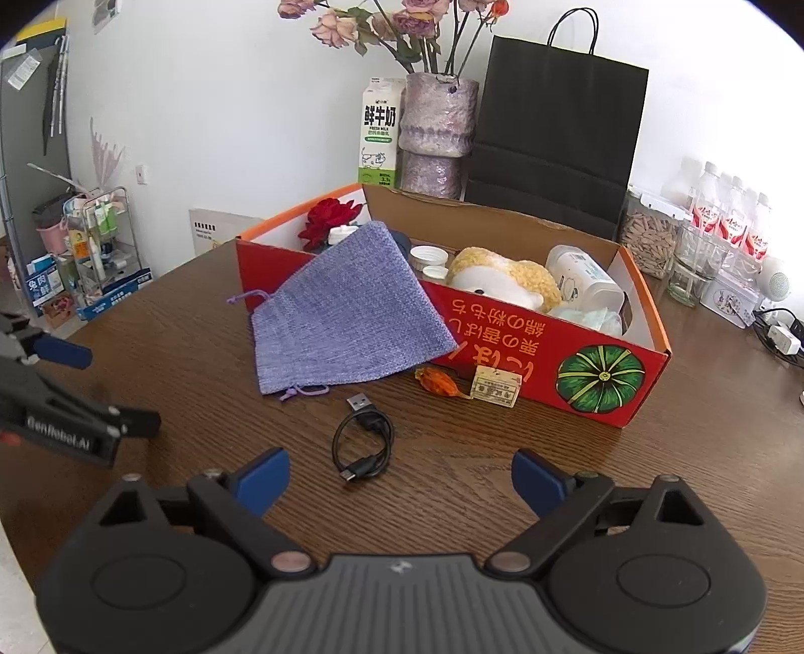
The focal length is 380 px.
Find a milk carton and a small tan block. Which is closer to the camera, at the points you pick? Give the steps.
Milk carton: at (380, 136), depth: about 59.8 cm
Small tan block: at (495, 386), depth: about 24.2 cm
Comparison: 24.2 < 59.8
Closer: small tan block
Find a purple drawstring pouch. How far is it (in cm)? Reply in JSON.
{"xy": [342, 317], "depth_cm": 25.9}
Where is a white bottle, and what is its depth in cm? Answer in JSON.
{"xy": [583, 277], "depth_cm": 28.9}
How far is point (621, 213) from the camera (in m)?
0.475
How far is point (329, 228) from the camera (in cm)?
31.2
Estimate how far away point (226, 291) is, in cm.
34.6
